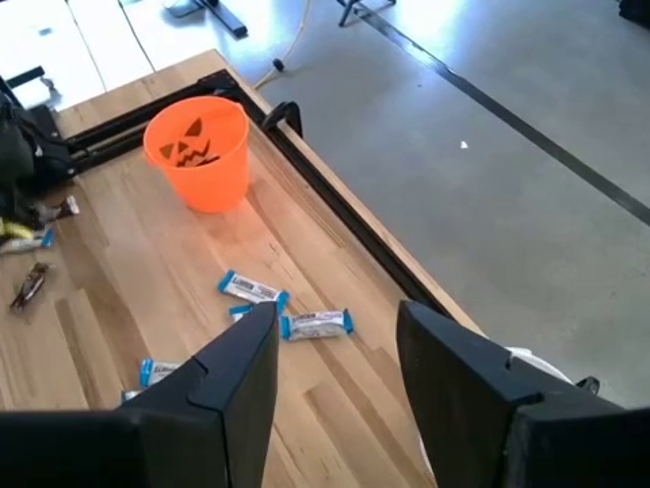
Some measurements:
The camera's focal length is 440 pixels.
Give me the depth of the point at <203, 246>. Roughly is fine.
around 25 inches
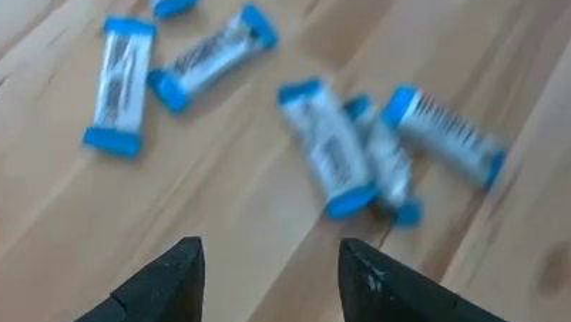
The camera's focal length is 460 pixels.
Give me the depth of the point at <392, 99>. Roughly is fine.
around 13 inches
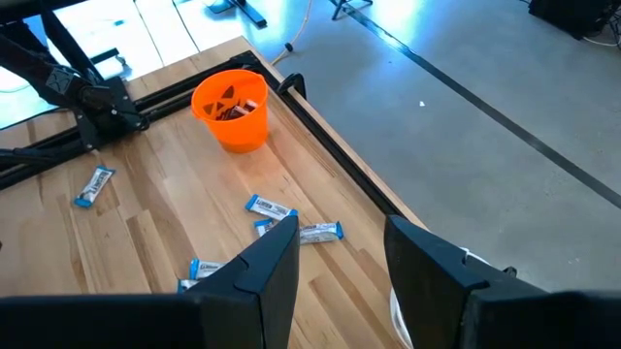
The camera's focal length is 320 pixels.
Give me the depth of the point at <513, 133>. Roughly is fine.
around 70 inches
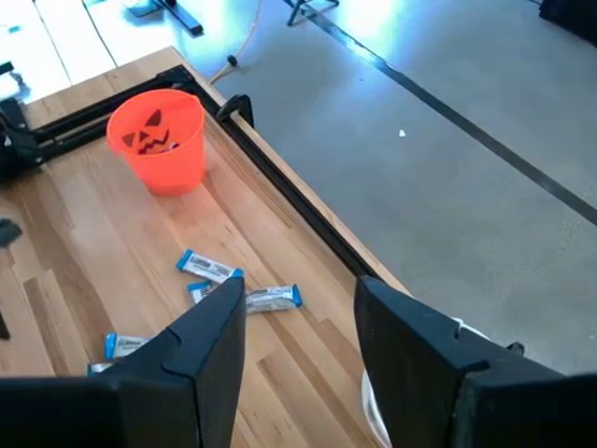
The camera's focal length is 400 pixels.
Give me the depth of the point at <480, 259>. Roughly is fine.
around 63 inches
